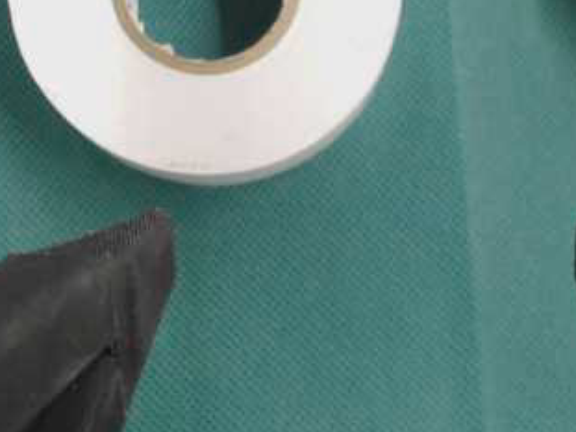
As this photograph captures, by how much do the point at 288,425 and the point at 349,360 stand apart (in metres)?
0.018

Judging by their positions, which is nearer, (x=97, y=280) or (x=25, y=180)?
(x=97, y=280)

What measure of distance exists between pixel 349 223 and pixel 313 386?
1.33 inches

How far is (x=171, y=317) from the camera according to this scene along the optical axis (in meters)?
0.239

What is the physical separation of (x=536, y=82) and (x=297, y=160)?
54mm

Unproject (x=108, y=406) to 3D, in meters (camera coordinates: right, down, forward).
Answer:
(-0.022, 0.023, 0.143)

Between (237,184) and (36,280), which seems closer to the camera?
(36,280)

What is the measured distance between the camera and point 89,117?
0.738 ft

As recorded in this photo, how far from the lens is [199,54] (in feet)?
0.801

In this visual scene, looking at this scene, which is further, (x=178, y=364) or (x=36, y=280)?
(x=178, y=364)

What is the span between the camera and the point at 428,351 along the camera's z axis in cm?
23.9

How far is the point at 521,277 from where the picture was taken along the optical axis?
240mm

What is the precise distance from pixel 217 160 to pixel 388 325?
4.9 cm

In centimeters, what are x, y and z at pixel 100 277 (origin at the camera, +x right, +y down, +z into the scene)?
(-2.1, 0.7, 13.7)

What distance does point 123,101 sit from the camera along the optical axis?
22.5cm

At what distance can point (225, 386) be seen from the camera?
23.8cm

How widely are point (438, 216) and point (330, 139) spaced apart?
28mm

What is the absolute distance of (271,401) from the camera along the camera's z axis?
23.8 cm

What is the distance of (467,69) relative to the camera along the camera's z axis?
24.4 cm

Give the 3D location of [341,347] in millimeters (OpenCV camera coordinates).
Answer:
(11, 27, 239)
